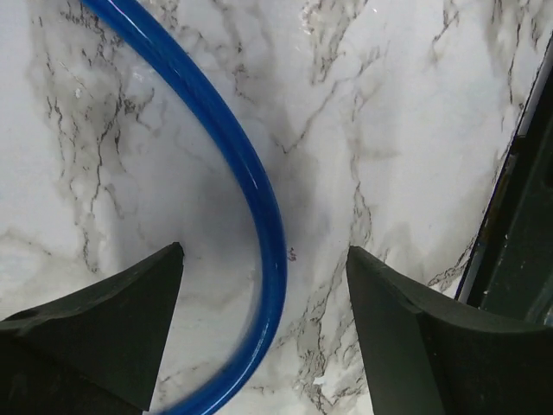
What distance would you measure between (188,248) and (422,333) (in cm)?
10.9

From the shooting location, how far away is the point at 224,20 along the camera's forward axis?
13.0 centimetres

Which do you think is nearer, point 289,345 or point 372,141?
point 372,141

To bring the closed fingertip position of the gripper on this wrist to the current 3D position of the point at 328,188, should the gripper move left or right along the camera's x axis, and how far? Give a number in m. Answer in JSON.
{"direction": "right", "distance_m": 0.030}

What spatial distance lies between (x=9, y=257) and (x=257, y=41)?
0.13 meters

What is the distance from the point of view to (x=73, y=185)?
0.13 meters

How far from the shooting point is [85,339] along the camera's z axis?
75 millimetres

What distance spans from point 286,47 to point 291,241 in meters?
0.09

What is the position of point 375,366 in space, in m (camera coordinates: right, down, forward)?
(0.031, 0.049, 0.107)

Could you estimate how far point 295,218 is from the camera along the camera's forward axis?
16.2 centimetres

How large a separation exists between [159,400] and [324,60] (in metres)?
0.18

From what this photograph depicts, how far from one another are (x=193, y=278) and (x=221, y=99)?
0.08m

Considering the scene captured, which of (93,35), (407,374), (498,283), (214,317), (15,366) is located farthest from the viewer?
(498,283)

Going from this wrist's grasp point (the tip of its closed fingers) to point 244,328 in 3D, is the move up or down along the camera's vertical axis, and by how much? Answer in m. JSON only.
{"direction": "down", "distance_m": 0.041}

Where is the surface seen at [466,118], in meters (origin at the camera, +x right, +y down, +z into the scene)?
(0.094, -0.047, 0.168)

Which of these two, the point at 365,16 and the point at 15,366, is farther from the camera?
the point at 365,16

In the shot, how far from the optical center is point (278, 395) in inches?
7.53

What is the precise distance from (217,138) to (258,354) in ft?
0.36

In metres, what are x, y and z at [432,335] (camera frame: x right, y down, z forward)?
(0.031, 0.025, 0.068)

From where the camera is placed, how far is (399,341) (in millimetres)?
86

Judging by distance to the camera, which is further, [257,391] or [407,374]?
[257,391]

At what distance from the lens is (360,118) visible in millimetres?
155

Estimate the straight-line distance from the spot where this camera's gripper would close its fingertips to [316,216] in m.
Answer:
0.03

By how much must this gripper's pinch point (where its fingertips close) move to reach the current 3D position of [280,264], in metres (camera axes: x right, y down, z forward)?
(0.007, 0.006, 0.011)

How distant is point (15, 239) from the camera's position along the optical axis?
13.5 centimetres

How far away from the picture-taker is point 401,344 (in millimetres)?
84

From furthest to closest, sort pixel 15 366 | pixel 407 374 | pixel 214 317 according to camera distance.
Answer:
pixel 214 317 → pixel 407 374 → pixel 15 366
